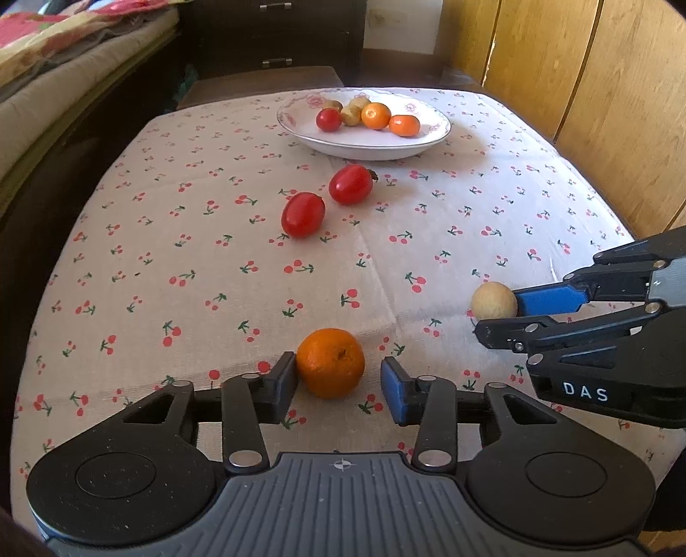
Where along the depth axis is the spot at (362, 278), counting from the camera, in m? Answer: 0.210 meters.
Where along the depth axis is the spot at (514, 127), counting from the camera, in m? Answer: 0.384 meters.
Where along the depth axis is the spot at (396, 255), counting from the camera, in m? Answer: 0.224 meters.
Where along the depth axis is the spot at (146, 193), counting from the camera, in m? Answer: 0.255 meters.
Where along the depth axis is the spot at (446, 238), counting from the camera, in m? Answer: 0.238 meters.
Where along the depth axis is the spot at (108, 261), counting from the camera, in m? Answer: 0.203 meters.
